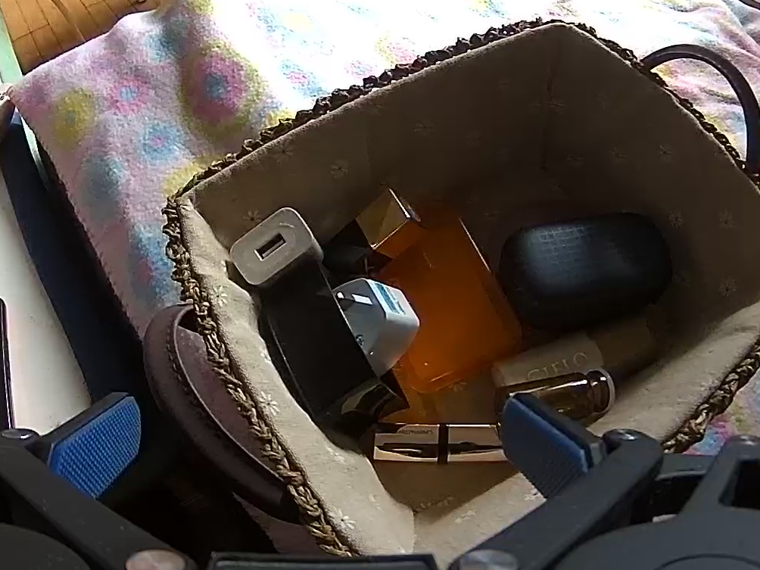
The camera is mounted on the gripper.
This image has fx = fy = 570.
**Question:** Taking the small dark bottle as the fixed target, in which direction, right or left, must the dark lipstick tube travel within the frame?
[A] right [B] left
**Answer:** [A]

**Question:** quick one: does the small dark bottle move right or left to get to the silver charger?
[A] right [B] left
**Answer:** [B]

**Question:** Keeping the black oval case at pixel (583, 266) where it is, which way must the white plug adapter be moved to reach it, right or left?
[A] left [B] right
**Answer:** [B]

